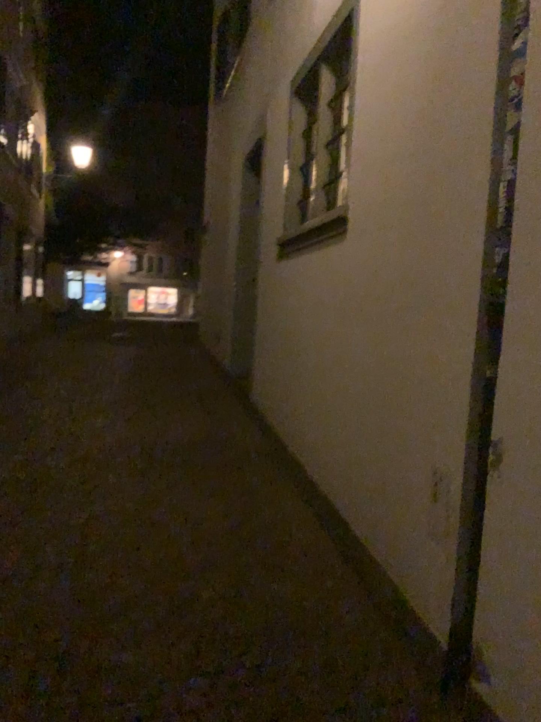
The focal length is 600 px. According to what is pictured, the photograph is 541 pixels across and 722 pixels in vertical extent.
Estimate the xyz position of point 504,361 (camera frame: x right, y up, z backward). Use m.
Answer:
(0.71, -0.02, -1.84)

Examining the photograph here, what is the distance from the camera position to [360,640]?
2.58 m

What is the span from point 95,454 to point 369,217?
9.95 feet

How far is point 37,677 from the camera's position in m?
2.30

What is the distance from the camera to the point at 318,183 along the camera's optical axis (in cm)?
428

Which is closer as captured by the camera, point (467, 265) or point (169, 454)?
point (467, 265)

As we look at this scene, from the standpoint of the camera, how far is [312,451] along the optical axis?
391cm

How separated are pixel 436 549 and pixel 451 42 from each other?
190 centimetres

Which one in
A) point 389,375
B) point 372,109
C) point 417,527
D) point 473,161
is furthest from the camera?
point 372,109

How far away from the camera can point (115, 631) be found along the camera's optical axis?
258 cm

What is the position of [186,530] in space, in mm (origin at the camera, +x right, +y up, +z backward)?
(-495, -1049, -3588)

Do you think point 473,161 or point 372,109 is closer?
point 473,161

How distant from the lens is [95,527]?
3.59 meters

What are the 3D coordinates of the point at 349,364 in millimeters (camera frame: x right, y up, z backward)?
(428, -57, -3238)

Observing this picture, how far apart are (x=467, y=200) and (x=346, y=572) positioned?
198 centimetres

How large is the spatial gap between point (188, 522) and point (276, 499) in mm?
680

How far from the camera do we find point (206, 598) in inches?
113

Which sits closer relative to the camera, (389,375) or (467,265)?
(467,265)

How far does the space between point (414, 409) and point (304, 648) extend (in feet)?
3.59

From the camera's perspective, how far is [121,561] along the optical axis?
3.19m

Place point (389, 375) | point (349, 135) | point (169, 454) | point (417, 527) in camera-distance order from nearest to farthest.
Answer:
point (417, 527) → point (389, 375) → point (349, 135) → point (169, 454)

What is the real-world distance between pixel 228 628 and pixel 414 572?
0.85m

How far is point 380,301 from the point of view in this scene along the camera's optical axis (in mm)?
2881
